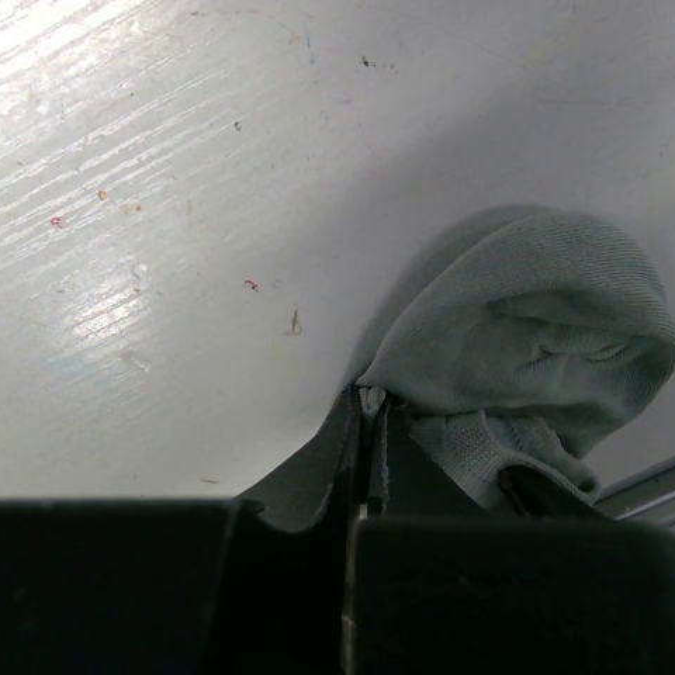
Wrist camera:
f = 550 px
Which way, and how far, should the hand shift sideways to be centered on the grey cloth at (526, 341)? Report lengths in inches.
It comes to 1.5 in to the right.

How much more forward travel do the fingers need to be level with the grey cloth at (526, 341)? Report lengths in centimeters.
It's 0.9 cm.

